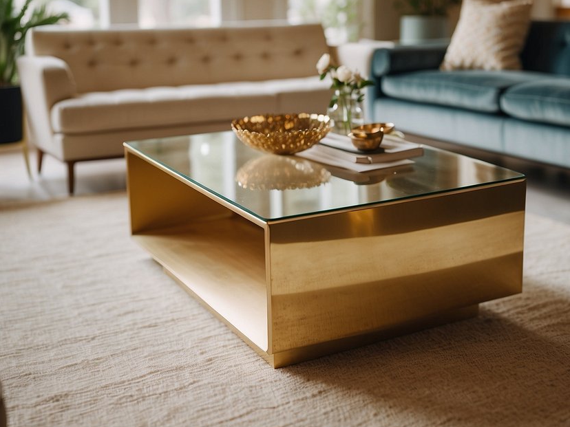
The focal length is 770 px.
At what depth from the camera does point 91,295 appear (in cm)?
251

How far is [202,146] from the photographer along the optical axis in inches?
113

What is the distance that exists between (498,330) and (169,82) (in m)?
2.94

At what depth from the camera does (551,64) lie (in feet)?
14.2

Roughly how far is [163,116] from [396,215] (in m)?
2.19

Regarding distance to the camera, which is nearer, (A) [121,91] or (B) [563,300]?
(B) [563,300]

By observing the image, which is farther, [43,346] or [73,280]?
[73,280]

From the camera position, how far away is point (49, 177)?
4246 mm

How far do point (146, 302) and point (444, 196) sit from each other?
998 mm

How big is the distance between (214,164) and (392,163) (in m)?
0.59

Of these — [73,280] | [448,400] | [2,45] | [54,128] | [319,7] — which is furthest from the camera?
[319,7]

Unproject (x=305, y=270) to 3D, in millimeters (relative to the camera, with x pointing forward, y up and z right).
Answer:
(1891, -140, 52)

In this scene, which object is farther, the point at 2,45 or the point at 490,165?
the point at 2,45

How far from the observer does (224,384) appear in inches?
75.0

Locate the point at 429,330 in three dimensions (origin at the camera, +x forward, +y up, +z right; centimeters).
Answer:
(218, -33, 41)

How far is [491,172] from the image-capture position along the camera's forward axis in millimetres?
2259

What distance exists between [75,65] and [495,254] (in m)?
2.92

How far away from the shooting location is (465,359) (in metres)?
1.98

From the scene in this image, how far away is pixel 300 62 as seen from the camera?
16.2 ft

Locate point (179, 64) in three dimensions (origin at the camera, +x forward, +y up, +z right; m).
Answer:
(4.59, 0.89, -0.63)

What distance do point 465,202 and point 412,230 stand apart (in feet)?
0.61

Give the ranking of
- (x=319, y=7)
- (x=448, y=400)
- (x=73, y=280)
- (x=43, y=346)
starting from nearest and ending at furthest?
(x=448, y=400) → (x=43, y=346) → (x=73, y=280) → (x=319, y=7)

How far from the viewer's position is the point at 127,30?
451 cm
